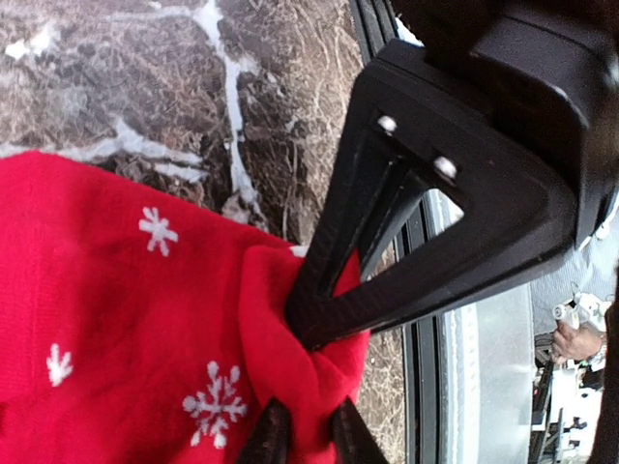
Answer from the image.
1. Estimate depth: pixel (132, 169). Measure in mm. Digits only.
83
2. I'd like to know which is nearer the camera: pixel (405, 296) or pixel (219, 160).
pixel (405, 296)
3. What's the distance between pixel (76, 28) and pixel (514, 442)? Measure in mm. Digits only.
573
